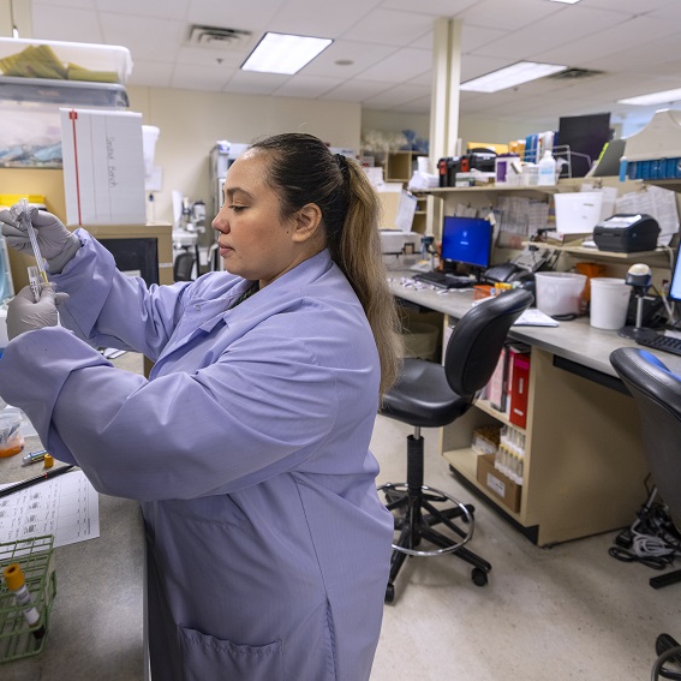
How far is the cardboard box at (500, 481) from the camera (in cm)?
242.6
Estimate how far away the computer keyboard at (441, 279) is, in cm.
336.3
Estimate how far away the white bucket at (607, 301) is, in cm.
221.3
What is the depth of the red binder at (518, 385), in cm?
227.0
